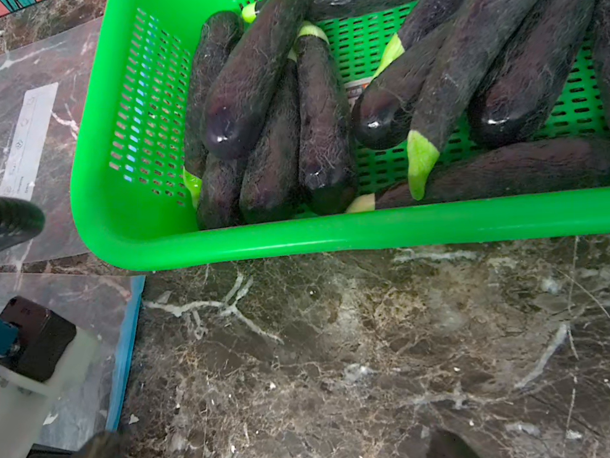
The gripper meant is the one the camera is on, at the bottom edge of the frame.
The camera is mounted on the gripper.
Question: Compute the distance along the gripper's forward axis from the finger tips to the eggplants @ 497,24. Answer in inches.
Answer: Around 7.3 in forward.

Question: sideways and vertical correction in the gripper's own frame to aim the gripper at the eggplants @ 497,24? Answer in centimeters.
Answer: Move 12.4 cm right and 7.3 cm up.

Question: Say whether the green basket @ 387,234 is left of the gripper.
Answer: no

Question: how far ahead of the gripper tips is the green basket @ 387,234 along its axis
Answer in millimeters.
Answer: About 92 mm, forward only.

